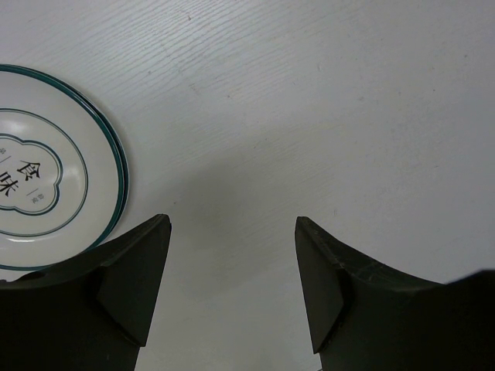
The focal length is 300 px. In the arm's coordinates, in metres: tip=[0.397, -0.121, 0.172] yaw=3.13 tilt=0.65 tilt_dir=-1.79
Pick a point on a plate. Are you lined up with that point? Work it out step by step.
Plate: pixel (64, 173)
Going straight down, the gripper lands at: (212, 166)
Gap right in the image ≈ -0.135 m
Gap up in the image ≈ -0.003 m
Image right, in the arm's axes = (cos(yaw), sin(yaw)) = (cos(3.13), sin(3.13)) = (-1.000, 0.012)
Image up, in the arm's axes = (-sin(yaw), cos(yaw)) = (-0.012, -1.000)
Move = gap right · image right + gap up · image up = -0.135 · (-1.000, 0.012) + (-0.003) · (-0.012, -1.000) = (0.135, 0.001) m
Target = tip + move = (0.397, -0.121) + (0.135, 0.001) = (0.532, -0.120) m
Distance to move = √(0.135² + 0.001²) = 0.135 m
Lined up (within 0.02 m)? 0.135 ≥ 0.02, so no
